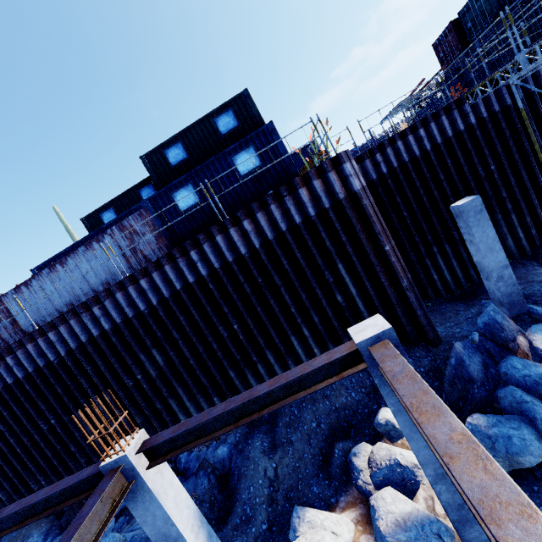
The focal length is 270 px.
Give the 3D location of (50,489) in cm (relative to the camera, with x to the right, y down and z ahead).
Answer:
(-432, 429, 530)

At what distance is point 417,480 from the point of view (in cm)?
565

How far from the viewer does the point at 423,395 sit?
2863mm

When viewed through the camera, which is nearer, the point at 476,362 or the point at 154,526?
the point at 154,526

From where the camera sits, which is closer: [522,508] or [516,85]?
[522,508]

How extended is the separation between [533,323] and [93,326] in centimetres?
1449

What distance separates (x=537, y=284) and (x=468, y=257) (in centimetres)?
264

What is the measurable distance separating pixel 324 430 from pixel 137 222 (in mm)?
10403

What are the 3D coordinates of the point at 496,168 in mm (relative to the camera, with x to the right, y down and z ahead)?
(9773, -4455, 11734)

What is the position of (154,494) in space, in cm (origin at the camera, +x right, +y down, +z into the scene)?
(-209, 400, 486)

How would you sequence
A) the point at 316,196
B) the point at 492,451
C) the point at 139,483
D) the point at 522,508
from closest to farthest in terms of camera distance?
the point at 522,508
the point at 139,483
the point at 492,451
the point at 316,196

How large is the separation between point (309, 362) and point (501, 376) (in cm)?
505

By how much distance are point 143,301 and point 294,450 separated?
22.2 ft

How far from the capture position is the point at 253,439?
9070mm

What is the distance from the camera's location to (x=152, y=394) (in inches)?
384

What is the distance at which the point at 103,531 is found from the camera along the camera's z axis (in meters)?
4.00

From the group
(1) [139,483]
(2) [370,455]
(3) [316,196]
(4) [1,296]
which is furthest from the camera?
(4) [1,296]

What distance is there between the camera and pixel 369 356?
421 centimetres

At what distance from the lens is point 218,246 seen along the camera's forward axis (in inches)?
348

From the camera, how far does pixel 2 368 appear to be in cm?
994

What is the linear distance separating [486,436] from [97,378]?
37.8ft

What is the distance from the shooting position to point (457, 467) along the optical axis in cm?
209
